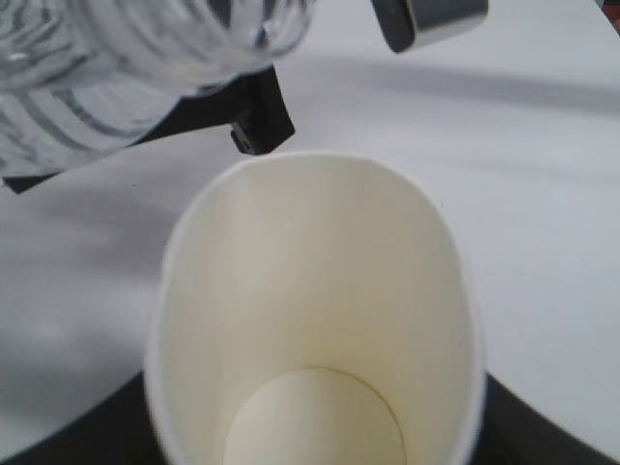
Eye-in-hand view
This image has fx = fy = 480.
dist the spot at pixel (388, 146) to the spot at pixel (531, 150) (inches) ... 3.6
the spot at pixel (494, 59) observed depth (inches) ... 16.5
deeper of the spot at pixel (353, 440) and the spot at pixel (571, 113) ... spot at pixel (571, 113)
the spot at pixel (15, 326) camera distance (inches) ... 8.0
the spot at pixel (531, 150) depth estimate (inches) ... 12.1
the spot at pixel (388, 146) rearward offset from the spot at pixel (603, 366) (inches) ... 4.8
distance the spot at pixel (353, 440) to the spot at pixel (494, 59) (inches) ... 14.5
